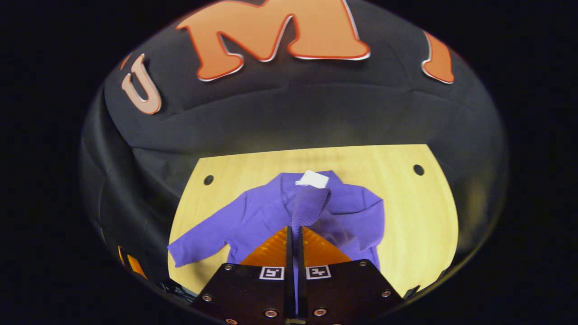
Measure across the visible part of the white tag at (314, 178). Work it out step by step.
Real size ≈ 8.7 cm
Opposite edges: (301, 177), (328, 181)
Apparent size = √((328 − 301)² + (181 − 177)²) = 27 px
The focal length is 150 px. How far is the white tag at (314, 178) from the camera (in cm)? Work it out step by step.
Depth = focal length × real size ÷ apparent size = 150 × 8.7 ÷ 27 = 48.3 cm
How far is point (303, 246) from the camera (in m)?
0.102
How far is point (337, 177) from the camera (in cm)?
43.9
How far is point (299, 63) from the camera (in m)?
0.214
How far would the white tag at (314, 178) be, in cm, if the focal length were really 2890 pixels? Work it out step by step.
Depth = focal length × real size ÷ apparent size = 2890 × 8.7 ÷ 27 = 931.2 cm
